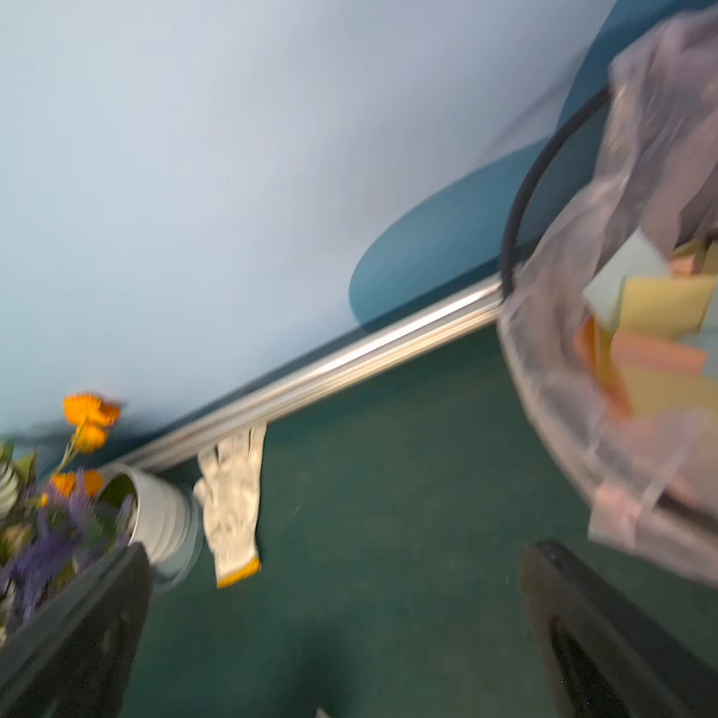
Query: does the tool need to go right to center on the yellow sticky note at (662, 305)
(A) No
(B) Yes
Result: (B)
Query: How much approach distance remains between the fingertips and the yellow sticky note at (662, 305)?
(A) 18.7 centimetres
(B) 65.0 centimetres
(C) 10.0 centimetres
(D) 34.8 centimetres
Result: (A)
